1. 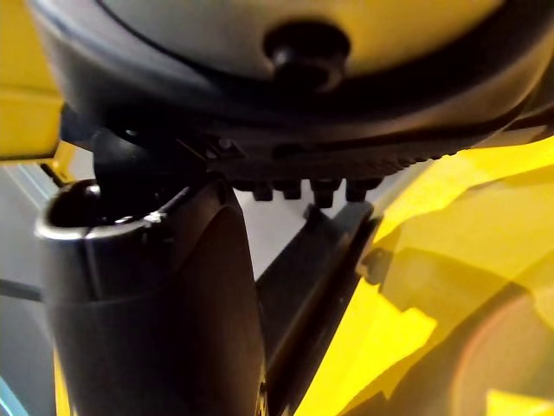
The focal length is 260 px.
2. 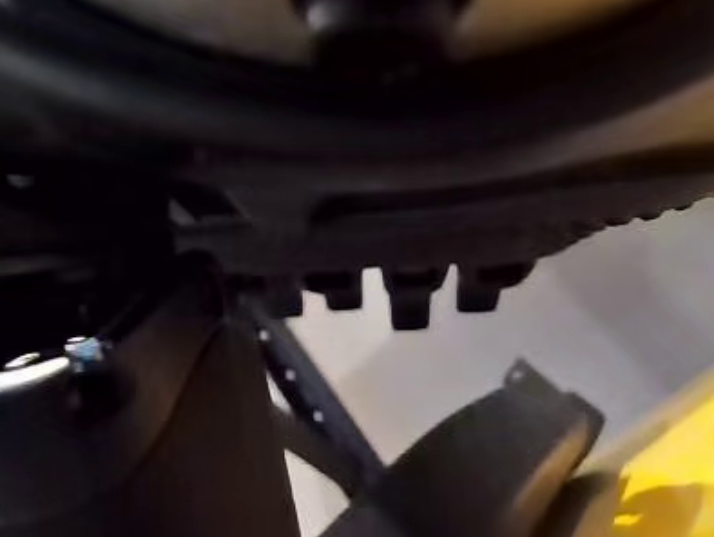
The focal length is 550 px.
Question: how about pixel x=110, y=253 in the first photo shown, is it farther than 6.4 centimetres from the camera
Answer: no

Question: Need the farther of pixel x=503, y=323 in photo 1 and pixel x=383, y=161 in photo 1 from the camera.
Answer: pixel x=503, y=323 in photo 1

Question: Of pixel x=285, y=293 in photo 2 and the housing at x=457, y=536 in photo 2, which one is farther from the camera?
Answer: the housing at x=457, y=536 in photo 2

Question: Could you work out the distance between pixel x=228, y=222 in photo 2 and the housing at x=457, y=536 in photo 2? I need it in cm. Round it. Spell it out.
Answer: fifteen centimetres

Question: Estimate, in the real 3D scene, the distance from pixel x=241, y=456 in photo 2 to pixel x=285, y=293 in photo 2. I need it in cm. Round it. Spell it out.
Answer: three centimetres

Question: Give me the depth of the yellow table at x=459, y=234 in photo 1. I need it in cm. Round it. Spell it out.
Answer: fifteen centimetres

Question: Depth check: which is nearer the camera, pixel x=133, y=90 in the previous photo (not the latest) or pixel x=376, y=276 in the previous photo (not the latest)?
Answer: pixel x=133, y=90 in the previous photo (not the latest)

